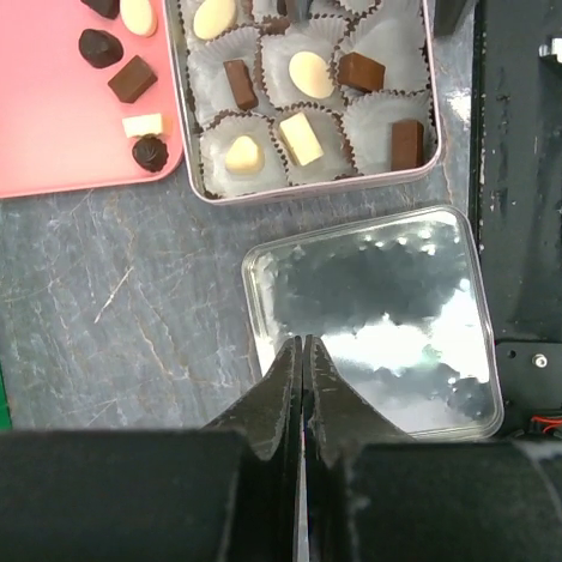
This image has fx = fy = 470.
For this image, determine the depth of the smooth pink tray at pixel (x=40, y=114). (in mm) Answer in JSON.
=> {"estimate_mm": 420}
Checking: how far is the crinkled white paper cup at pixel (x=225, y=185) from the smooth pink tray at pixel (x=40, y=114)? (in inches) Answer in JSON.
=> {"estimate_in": 7.6}
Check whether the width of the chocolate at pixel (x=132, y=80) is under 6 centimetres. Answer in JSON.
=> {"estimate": true}
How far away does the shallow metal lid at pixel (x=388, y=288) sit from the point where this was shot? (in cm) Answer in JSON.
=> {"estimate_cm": 38.5}
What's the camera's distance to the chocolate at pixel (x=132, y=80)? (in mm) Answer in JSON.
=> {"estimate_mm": 386}
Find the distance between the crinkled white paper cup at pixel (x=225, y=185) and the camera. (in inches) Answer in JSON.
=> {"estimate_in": 15.1}
